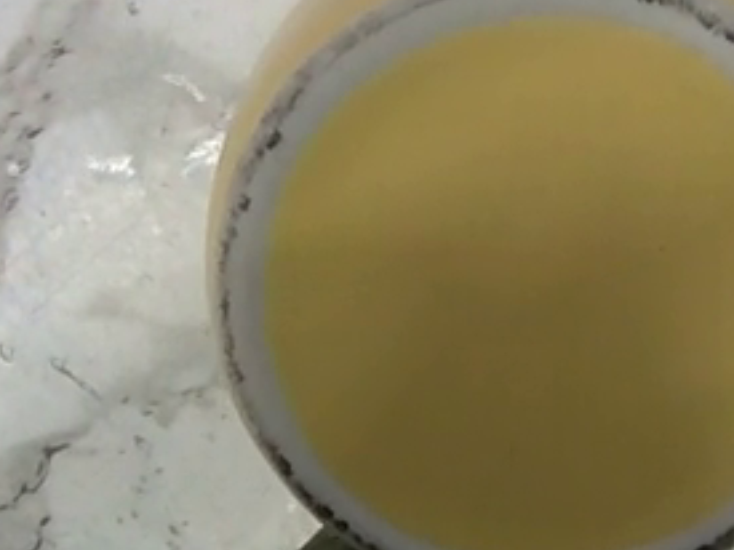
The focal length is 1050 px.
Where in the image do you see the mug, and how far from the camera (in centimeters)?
(551, 284), 8.9 centimeters

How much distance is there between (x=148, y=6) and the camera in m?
0.192

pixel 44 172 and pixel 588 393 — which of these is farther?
pixel 44 172

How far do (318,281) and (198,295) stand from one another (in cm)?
11.2

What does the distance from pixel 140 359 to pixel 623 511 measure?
0.132 metres

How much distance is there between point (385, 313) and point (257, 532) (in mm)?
130

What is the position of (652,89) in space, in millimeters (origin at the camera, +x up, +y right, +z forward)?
(15, 23, 84)

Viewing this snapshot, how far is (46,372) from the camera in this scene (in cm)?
21.0

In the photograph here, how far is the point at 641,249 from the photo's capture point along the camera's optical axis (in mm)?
87

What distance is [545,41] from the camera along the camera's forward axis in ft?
0.276

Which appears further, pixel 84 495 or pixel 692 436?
pixel 84 495

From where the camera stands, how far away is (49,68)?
19.7 cm

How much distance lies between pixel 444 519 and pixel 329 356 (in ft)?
0.061

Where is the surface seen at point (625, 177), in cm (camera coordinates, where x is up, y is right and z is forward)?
(0.8, 2.1, 8.5)

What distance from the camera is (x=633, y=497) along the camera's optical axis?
0.092m

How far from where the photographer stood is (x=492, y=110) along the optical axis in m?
0.086

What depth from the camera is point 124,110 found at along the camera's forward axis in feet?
0.644
